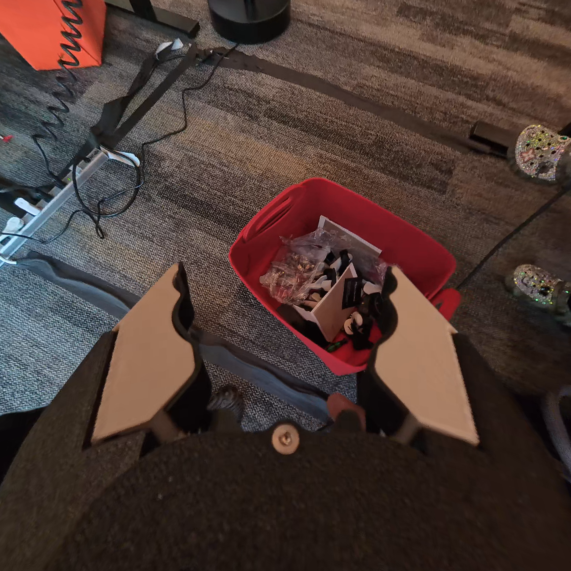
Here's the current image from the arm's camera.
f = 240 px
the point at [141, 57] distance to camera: 42 in
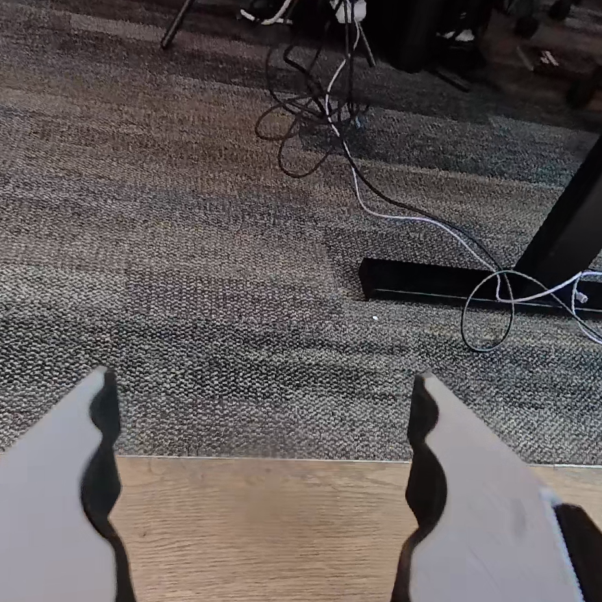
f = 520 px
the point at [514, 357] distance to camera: 31 in
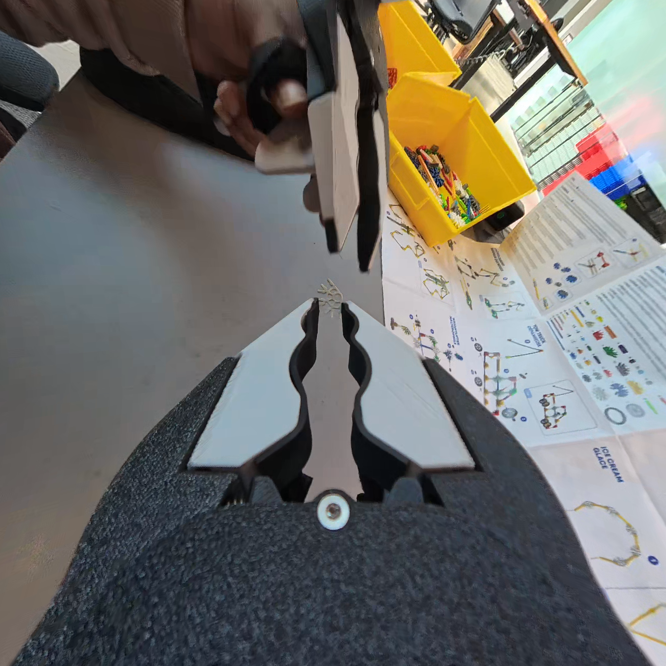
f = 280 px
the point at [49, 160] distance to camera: 8 in
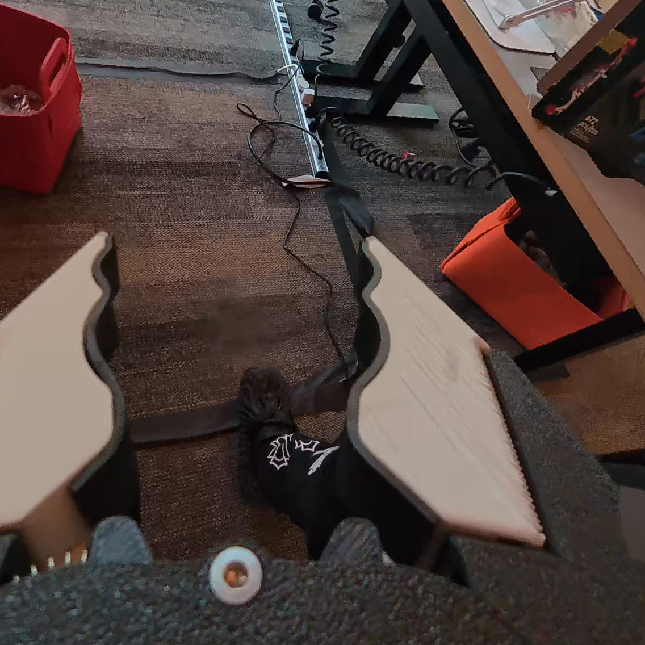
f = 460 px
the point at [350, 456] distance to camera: 3 in
